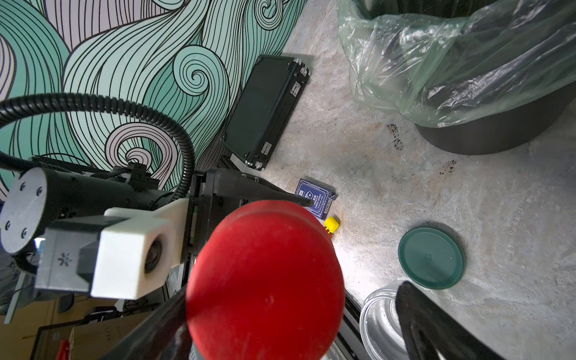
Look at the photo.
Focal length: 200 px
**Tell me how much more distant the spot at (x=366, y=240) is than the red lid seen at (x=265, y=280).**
approximately 11.5 inches

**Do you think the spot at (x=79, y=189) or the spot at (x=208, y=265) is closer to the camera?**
the spot at (x=208, y=265)

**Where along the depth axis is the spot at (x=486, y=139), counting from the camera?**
approximately 10.3 inches

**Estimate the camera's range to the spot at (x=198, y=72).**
approximately 23.5 inches

